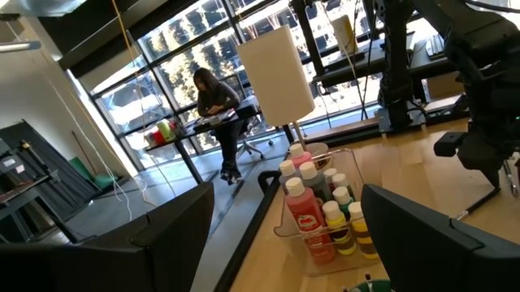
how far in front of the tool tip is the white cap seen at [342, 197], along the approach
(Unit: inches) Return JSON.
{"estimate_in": 12.2}
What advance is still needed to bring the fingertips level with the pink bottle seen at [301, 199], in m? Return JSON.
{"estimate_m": 0.285}
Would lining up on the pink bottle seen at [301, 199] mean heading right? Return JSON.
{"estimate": true}
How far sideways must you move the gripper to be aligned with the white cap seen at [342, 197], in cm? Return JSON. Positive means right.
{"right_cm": 13.0}
